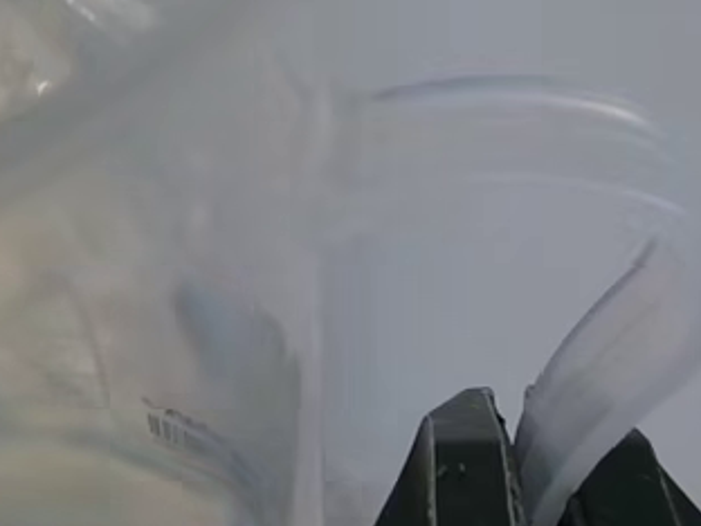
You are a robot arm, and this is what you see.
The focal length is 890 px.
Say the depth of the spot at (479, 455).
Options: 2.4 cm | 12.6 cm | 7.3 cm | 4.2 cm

7.3 cm

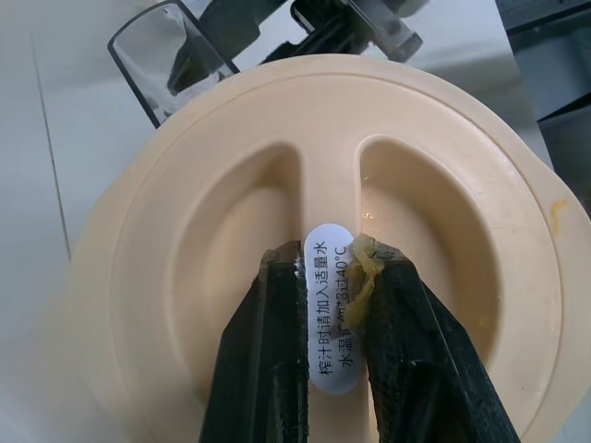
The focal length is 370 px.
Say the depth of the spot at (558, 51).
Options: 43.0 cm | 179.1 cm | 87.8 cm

87.8 cm

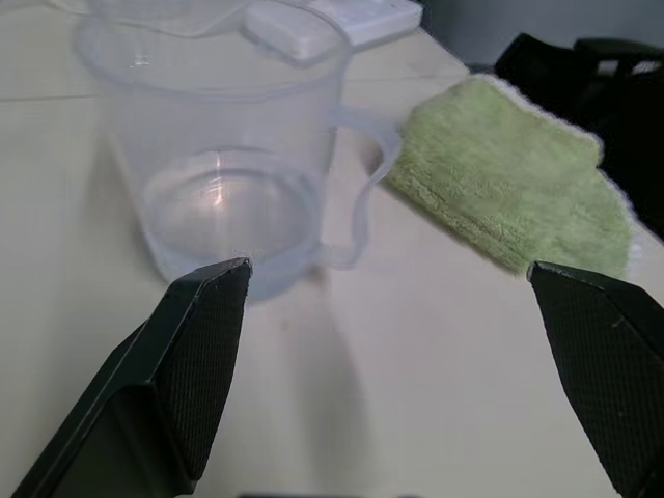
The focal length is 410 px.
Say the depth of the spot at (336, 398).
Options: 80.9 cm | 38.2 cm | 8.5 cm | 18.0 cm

18.0 cm

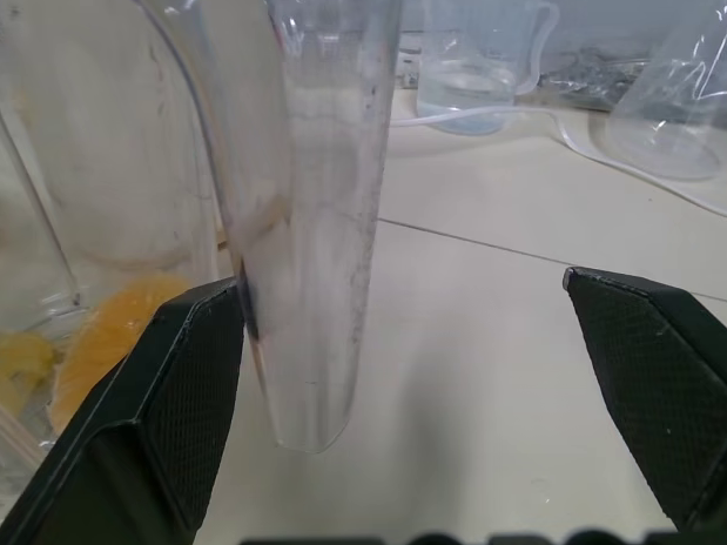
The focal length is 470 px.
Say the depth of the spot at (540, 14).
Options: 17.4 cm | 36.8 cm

36.8 cm

